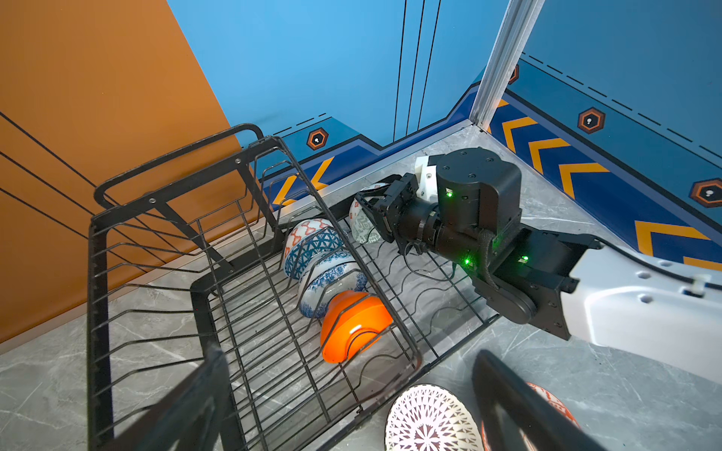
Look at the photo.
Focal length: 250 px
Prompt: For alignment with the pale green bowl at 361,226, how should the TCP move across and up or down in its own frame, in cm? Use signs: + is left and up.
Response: [-2.0, -10.9]

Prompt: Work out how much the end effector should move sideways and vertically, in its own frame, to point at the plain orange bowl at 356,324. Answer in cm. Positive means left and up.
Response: [-0.8, -17.5]

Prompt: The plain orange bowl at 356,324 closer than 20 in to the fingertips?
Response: yes

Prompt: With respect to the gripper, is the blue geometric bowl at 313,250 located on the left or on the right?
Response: left

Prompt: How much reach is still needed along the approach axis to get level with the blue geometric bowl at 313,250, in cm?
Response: 25.3

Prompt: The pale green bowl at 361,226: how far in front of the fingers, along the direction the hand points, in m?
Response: 0.315

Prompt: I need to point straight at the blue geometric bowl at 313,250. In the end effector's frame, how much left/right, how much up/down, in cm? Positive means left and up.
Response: [5.3, -11.4]

